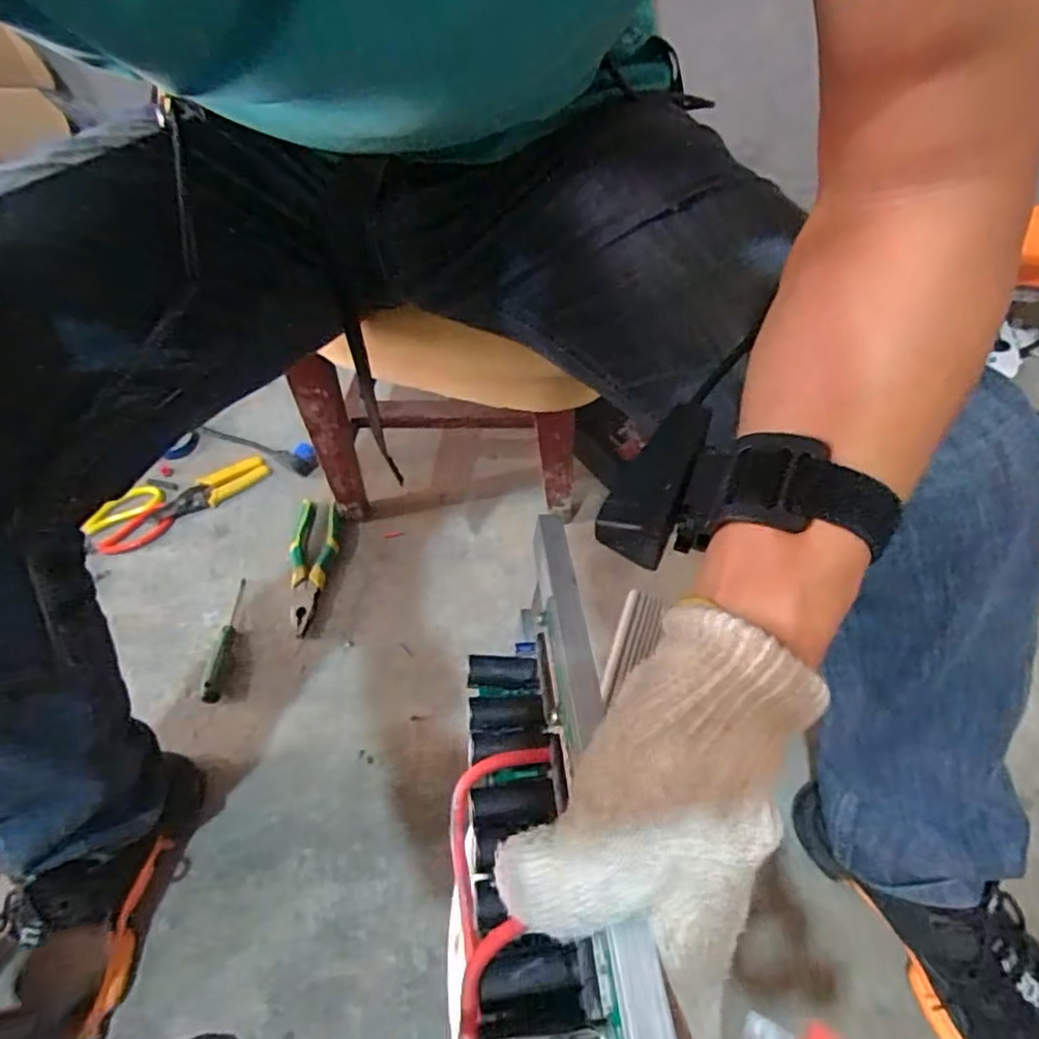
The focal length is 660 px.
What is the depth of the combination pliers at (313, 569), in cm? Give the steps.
Edges: (334, 503), (292, 627)
True span parallel to the image plane ≈ 16.3 cm
Apparent span = √((334 − 292)² + (627 − 503)²) = 131 px
Distance = focal length × true span / apparent span = 660 × 16.3 / 131 = 82.1 cm
